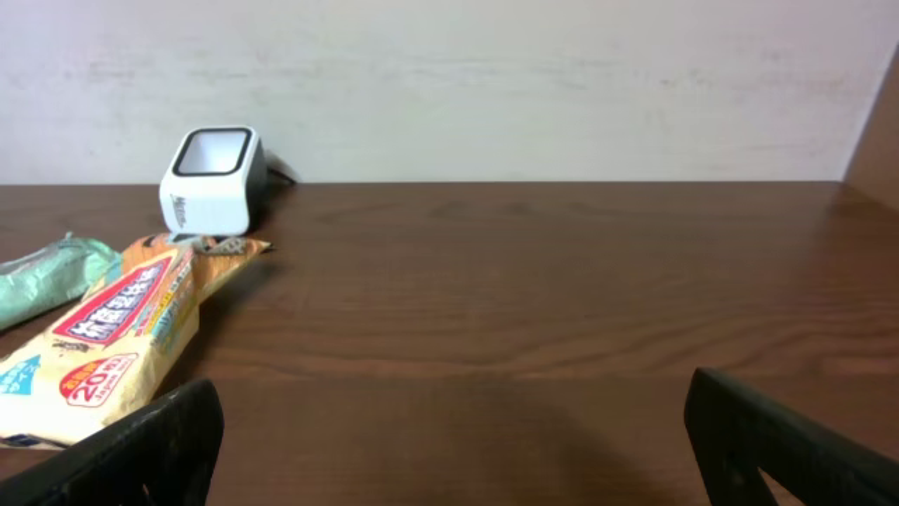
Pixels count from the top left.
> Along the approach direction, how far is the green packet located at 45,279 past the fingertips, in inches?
~9.9 in
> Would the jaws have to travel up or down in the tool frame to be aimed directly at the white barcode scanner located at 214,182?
down
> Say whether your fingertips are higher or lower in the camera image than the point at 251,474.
higher
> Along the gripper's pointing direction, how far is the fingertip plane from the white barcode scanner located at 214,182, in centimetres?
~37.2 cm
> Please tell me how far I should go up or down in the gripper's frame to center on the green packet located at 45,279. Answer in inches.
down 4.1 in
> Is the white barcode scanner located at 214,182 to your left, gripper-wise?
yep
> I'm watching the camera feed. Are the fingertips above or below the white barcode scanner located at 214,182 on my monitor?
below
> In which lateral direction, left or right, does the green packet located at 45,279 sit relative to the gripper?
left
